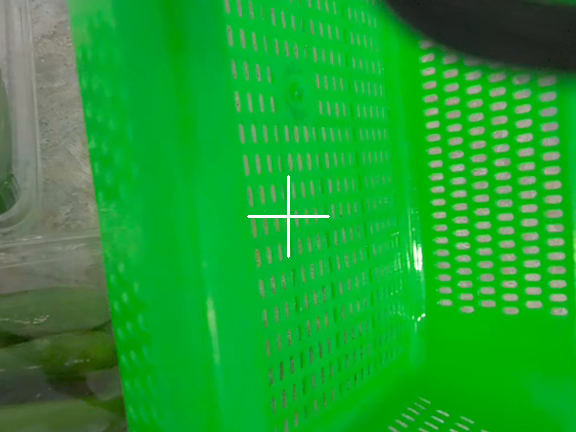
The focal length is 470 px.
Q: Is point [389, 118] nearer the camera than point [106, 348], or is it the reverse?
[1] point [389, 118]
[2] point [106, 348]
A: [2]
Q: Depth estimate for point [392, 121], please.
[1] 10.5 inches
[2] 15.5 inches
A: [1]
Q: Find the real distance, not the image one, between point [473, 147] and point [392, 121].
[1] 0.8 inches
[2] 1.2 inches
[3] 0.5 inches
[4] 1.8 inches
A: [4]
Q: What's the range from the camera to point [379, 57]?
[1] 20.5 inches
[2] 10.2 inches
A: [2]
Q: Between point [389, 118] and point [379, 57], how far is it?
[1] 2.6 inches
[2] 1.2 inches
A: [2]
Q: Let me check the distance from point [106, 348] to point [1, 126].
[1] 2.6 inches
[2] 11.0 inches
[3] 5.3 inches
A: [3]
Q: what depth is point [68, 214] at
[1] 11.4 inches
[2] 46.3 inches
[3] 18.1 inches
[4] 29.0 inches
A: [1]
